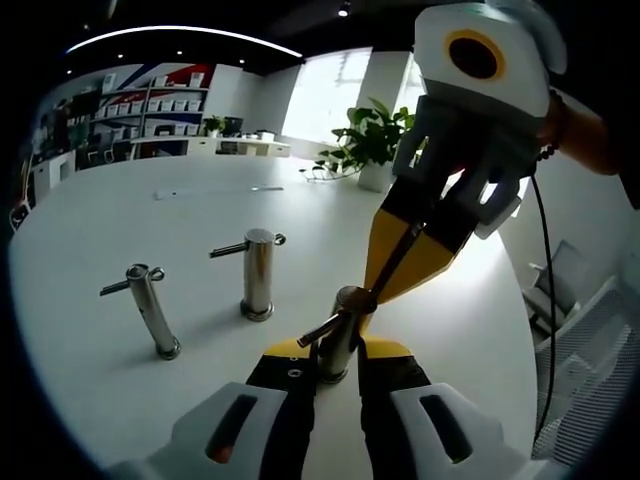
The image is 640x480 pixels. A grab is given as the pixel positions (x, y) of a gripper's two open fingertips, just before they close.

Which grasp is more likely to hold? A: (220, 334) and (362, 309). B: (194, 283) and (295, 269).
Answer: B

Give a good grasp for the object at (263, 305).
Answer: [[224, 264], [284, 295]]

